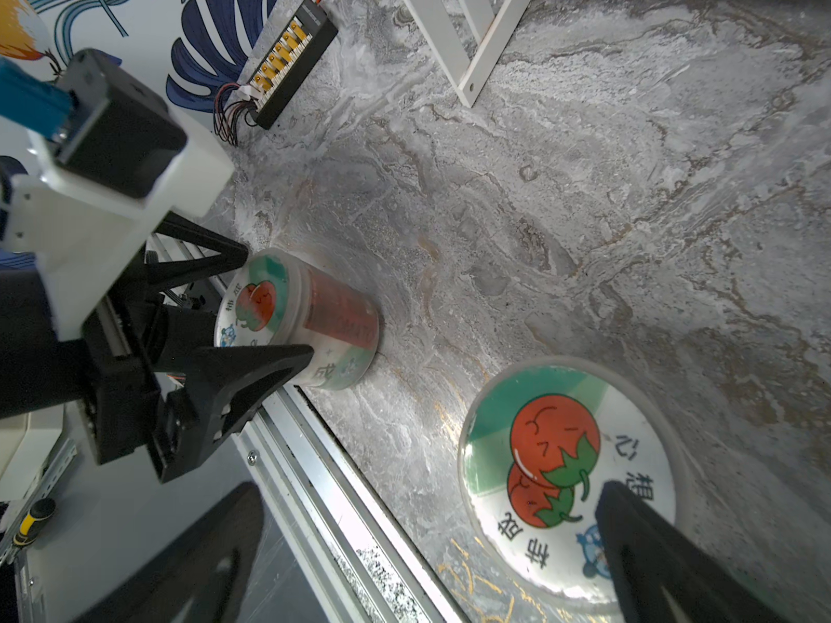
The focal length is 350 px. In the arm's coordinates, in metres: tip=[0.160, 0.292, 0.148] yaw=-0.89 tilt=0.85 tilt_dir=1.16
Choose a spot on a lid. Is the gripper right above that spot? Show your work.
Lid: pixel (559, 433)
Where the gripper would land: (498, 471)
Gap right in the image ≈ 0.025 m
Gap up in the image ≈ 0.015 m
Image right, in the arm's axes = (cos(yaw), sin(yaw)) = (cos(-0.89), sin(-0.89)) = (0.629, -0.777)
Image up, in the arm's axes = (-sin(yaw), cos(yaw)) = (0.777, 0.629)
Move = gap right * image right + gap up * image up = 0.025 * (0.629, -0.777) + 0.015 * (0.777, 0.629) = (0.027, -0.010) m
Goal = tip + move = (0.160, 0.292) + (0.027, -0.010) = (0.187, 0.282) m
Distance to move = sqrt(0.027^2 + (-0.010)^2) = 0.029 m
Lined up (within 0.02 m)? 0.029 >= 0.02, so no
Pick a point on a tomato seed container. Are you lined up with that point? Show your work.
Tomato seed container: pixel (285, 303)
Where the gripper would land: (498, 471)
Gap right in the image ≈ -0.126 m
Gap up in the image ≈ 0.078 m
Image right, in the arm's axes = (cos(yaw), sin(yaw)) = (cos(-0.89), sin(-0.89)) = (0.629, -0.777)
Image up, in the arm's axes = (-sin(yaw), cos(yaw)) = (0.777, 0.629)
Move = gap right * image right + gap up * image up = -0.126 * (0.629, -0.777) + 0.078 * (0.777, 0.629) = (-0.019, 0.147) m
Goal = tip + move = (0.160, 0.292) + (-0.019, 0.147) = (0.141, 0.439) m
Distance to move = sqrt((-0.019)^2 + 0.147^2) = 0.148 m
Lined up (within 0.02 m)? 0.148 >= 0.02, so no
